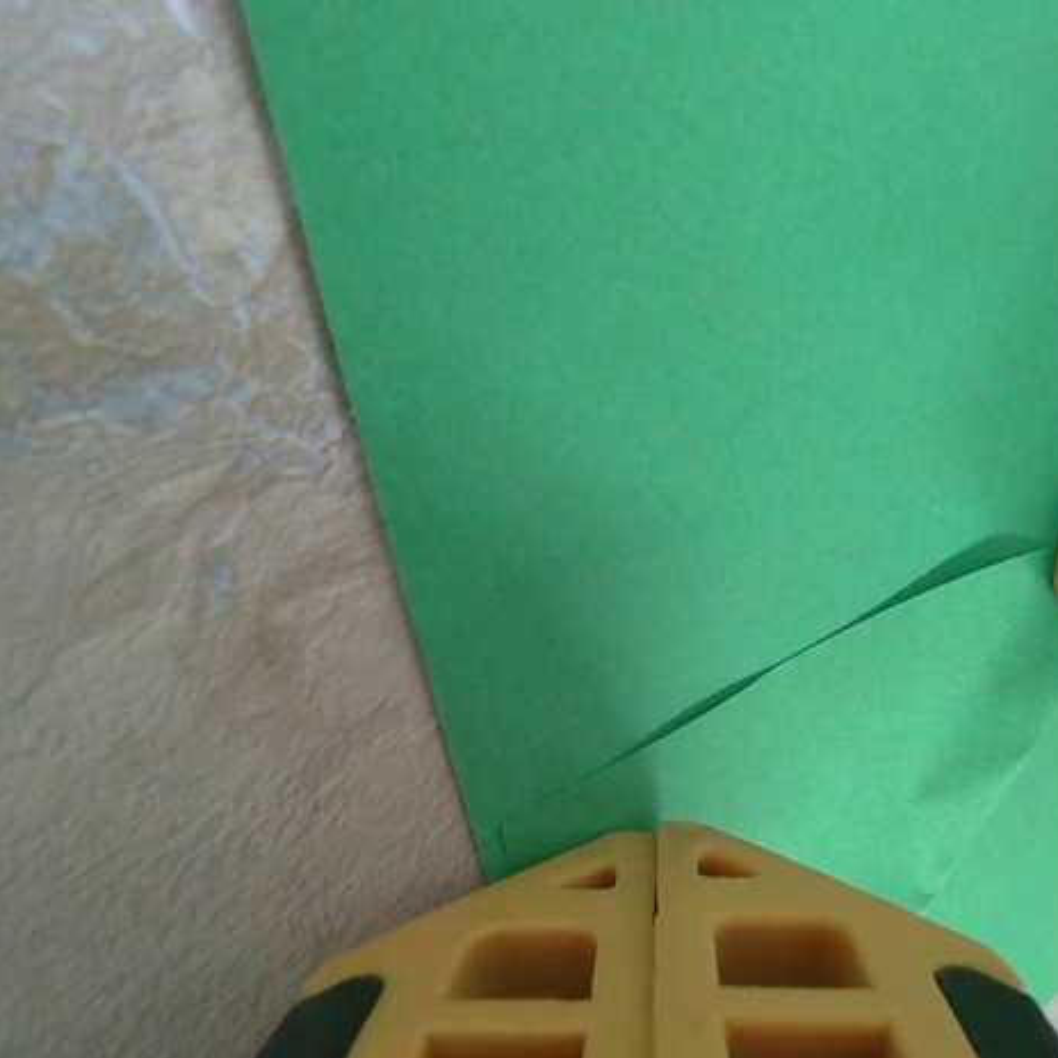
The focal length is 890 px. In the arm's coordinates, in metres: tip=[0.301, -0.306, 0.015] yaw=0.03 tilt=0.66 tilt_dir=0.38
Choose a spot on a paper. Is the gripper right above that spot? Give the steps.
Paper: at (726, 306)
Where the gripper would land: (648, 864)
Offset right in the image: about 0.008 m
Offset up in the image: about 0.058 m
Image right, in the arm's axes = (cos(yaw), sin(yaw)) = (cos(0.03), sin(0.03)) = (1.000, 0.030)
Image up, in the arm's axes = (-sin(yaw), cos(yaw)) = (-0.030, 1.000)
Move = offset right * image right + offset up * image up = 0.008 * (1.000, 0.030) + 0.058 * (-0.030, 1.000) = (0.006, 0.058) m
New position = tip + move = (0.301, -0.306) + (0.006, 0.058) = (0.307, -0.248) m
Distance to move = sqrt(0.006^2 + 0.058^2) = 0.058 m
Lined up (within 0.02 m)? 0.058 >= 0.02, so no
